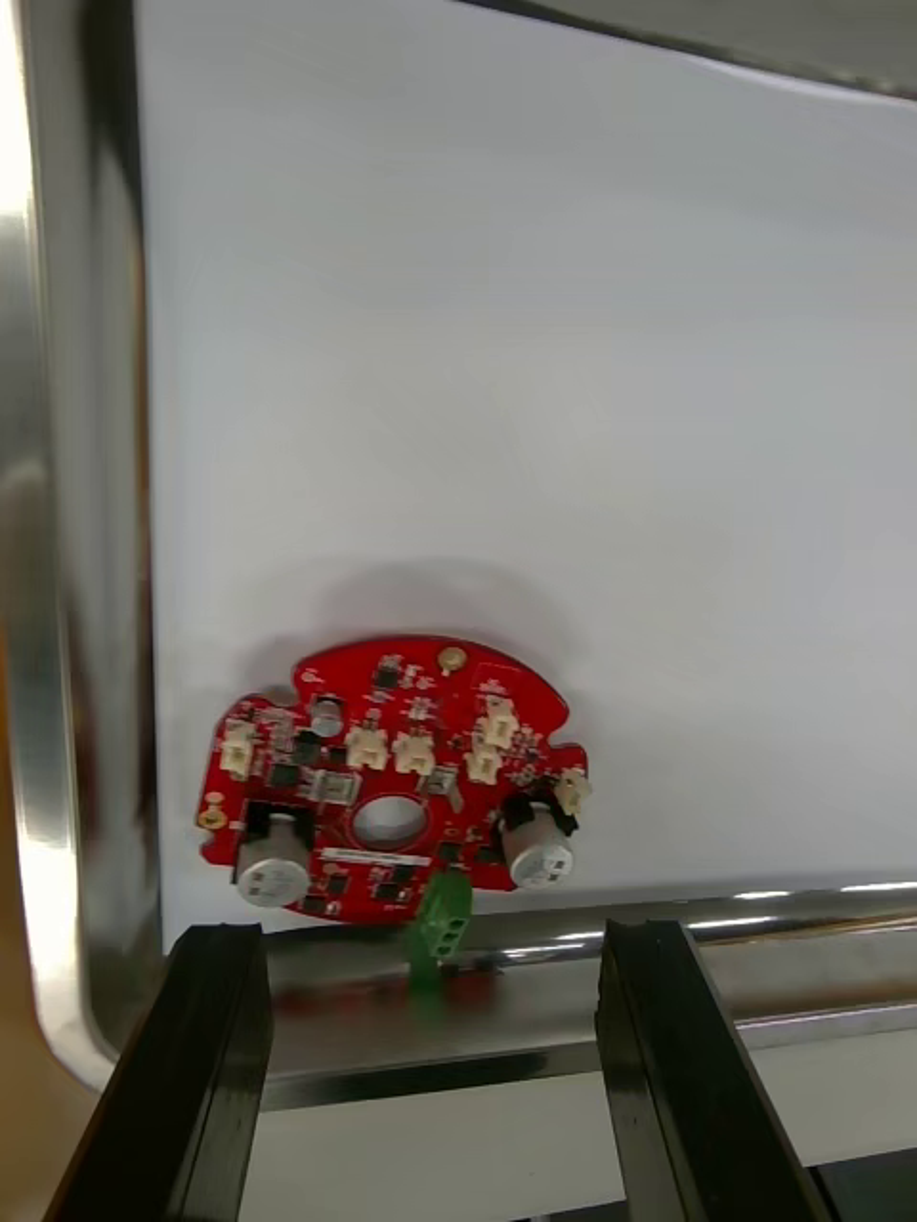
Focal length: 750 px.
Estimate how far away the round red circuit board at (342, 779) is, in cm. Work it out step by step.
Real size ≈ 8.5 cm
Edge pixels: (205, 779), (564, 779)
Apparent size = 564 − 205 = 359 px
Distance from the camera = focal length × real size ÷ apparent size = 750 × 8.5 ÷ 359 = 17.8 cm
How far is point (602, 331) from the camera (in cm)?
16.3
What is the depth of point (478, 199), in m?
0.15
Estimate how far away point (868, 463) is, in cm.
18.9
